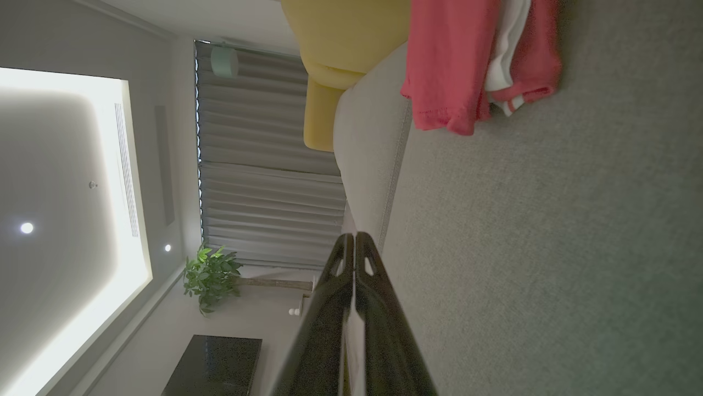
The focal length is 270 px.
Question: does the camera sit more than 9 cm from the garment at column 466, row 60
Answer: Yep.

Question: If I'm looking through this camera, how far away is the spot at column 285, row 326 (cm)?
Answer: The z-distance from the camera to the spot at column 285, row 326 is 323.5 cm.

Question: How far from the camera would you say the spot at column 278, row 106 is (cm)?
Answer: The camera sees the spot at column 278, row 106 at a depth of 346.5 cm.

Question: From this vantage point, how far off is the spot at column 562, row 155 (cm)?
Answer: The spot at column 562, row 155 sits 13.5 cm from the camera.

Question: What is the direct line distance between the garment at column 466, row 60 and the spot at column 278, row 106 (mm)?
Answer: Going straight from the garment at column 466, row 60 to the spot at column 278, row 106 covers 3708 mm.

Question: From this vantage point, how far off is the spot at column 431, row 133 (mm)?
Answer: From the lens, the spot at column 431, row 133 is about 291 mm away.

